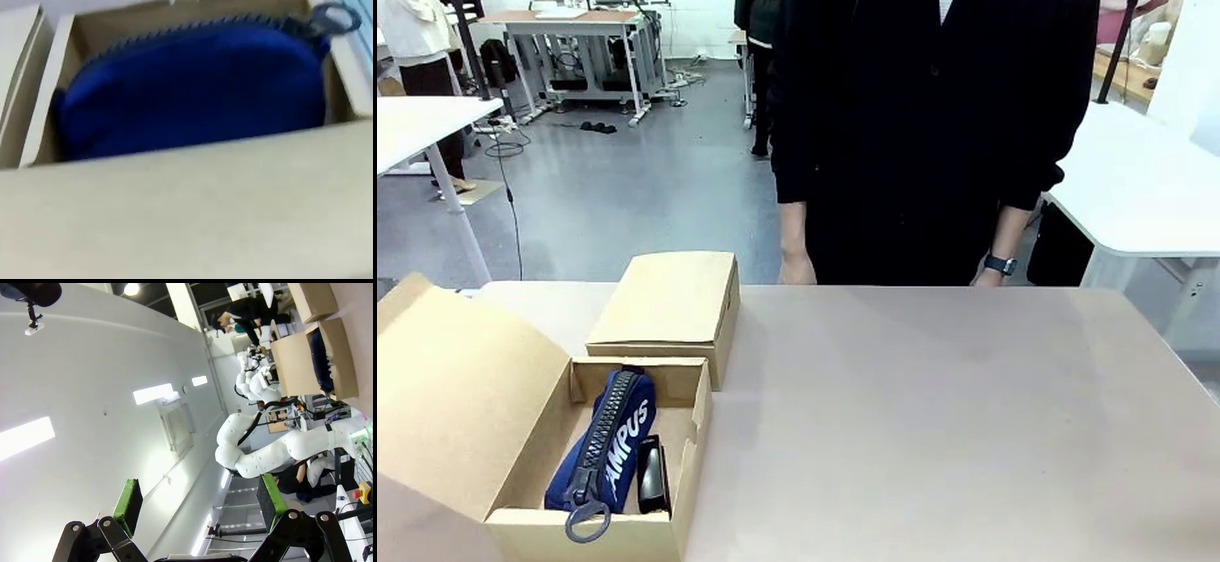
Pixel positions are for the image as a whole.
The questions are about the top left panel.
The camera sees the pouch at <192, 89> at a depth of 0.296 metres.
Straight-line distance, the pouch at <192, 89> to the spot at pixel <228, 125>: 0.038 metres.
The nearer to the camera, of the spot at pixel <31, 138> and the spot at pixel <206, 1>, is the spot at pixel <31, 138>.
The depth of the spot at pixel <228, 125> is 0.305 metres.
